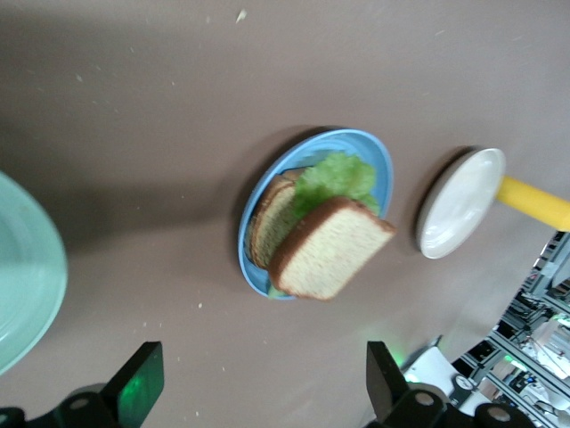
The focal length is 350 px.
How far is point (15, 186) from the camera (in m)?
0.191
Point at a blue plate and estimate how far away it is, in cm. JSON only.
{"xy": [353, 142], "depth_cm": 35.1}
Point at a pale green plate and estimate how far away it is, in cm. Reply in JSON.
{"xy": [32, 253], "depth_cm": 22.2}
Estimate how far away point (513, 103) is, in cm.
53.6
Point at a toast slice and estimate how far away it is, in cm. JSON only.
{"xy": [339, 235], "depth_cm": 31.1}
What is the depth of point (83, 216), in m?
0.243
